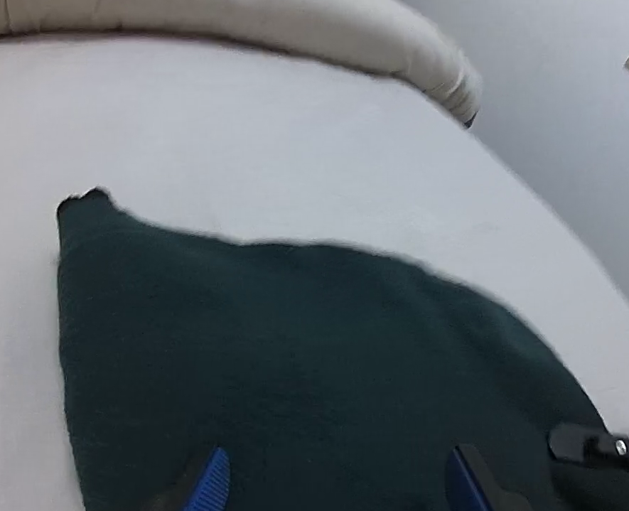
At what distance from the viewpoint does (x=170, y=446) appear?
0.120 meters

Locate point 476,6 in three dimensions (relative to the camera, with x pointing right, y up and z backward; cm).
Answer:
(53.0, 88.1, -125.2)

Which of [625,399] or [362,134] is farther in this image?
[362,134]

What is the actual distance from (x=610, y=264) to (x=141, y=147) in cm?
118.6

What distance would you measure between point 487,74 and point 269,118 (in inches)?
44.69

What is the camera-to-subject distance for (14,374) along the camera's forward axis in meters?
0.159

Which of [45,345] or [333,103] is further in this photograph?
[333,103]

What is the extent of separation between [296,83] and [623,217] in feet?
3.219

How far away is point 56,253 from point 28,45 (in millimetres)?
388

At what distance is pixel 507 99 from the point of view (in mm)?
1226

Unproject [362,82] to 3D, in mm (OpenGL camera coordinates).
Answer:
(67, 253, -598)

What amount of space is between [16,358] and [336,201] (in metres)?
0.248

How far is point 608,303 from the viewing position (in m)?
0.374

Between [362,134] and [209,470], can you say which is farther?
[362,134]

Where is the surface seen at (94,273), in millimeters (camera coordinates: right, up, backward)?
(-90, -4, -163)

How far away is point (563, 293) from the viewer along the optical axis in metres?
0.356

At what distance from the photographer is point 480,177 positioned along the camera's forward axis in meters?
0.480

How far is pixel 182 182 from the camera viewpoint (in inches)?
11.67

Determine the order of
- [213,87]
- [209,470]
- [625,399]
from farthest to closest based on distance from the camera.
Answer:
1. [213,87]
2. [625,399]
3. [209,470]

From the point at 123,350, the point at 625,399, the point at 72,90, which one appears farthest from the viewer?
the point at 72,90

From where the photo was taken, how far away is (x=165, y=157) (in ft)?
1.027

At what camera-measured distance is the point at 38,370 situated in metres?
0.165

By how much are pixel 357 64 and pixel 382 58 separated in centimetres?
4.0
